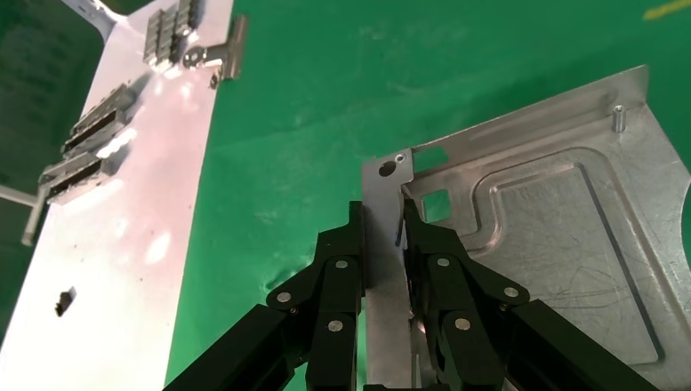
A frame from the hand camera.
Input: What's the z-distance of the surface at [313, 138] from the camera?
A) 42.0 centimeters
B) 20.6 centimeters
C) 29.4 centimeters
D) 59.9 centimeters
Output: C)
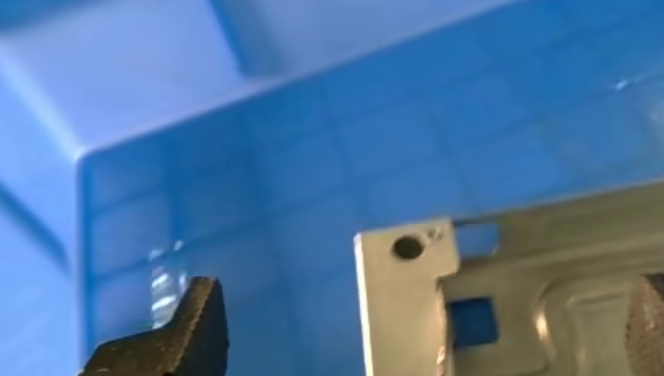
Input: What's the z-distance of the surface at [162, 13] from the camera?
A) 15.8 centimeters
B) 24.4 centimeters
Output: B)
